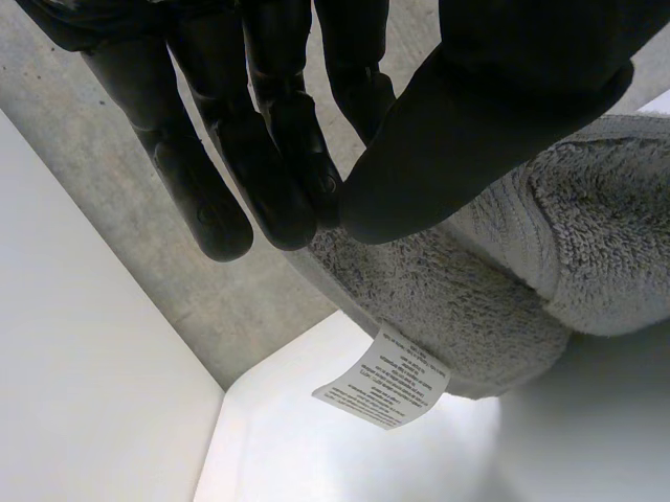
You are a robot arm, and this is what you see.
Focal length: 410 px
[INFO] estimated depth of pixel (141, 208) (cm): 63.6
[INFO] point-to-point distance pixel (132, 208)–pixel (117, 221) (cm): 3.0
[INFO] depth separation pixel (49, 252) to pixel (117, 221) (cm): 13.4
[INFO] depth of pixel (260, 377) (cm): 64.2
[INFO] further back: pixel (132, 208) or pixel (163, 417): pixel (132, 208)
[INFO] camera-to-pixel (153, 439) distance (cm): 45.7
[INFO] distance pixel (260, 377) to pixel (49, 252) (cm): 33.5
